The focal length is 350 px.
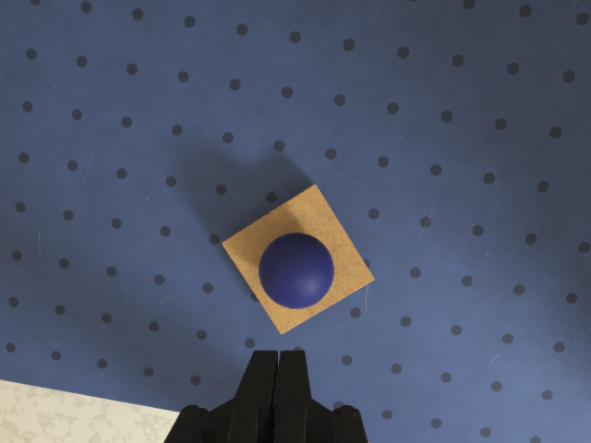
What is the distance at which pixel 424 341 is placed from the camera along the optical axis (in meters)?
0.38

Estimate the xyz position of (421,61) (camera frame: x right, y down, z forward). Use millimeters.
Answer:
(127, -162, 351)

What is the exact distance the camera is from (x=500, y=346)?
1.234 ft

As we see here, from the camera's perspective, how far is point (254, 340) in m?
0.39

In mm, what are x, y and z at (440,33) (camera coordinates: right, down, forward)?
(145, -188, 347)

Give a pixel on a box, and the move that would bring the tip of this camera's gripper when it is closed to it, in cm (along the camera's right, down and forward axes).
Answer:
[315,223], offset (2.6, -5.9, 19.9)

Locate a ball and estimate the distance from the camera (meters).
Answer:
(295, 270), 0.274 meters

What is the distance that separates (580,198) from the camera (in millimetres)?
357

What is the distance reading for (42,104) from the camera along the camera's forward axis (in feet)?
1.23

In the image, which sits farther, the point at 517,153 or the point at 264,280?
the point at 517,153

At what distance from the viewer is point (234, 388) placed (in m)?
0.40

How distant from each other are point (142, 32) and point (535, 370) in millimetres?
552

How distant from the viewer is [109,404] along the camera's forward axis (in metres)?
1.33

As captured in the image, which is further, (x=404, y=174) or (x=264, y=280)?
(x=404, y=174)

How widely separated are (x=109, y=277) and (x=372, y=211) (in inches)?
11.84

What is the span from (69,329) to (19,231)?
0.409 feet

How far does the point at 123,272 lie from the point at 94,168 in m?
0.12

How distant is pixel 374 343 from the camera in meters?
0.38
